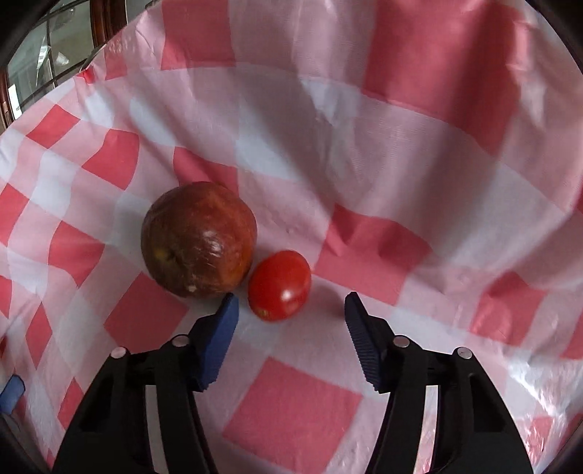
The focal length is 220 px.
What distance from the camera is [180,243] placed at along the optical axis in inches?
3.58

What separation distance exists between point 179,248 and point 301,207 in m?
0.07

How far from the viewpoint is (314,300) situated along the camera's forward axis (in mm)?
131

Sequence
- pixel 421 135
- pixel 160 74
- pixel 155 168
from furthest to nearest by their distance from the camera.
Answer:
pixel 155 168 → pixel 160 74 → pixel 421 135

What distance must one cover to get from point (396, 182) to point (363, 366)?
80 millimetres

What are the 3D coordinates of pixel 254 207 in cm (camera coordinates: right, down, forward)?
(-2.4, -2.1, 13.6)

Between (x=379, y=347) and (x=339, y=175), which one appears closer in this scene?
(x=379, y=347)

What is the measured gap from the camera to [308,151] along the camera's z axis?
94 millimetres

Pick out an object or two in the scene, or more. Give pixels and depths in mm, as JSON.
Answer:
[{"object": "apple", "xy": [198, 240], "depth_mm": 91}, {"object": "tomato", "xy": [279, 284], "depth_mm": 106}]

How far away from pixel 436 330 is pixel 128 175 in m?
0.27

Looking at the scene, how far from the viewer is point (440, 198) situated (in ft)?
0.25

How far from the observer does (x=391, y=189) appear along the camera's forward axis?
87 mm

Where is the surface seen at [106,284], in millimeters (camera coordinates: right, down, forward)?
(-153, 34, 134)

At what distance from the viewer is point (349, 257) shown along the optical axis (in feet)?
0.44

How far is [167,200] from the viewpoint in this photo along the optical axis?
9.6 centimetres

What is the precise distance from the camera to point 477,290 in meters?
0.10

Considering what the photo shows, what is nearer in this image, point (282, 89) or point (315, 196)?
point (282, 89)

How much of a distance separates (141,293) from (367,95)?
6.86 inches
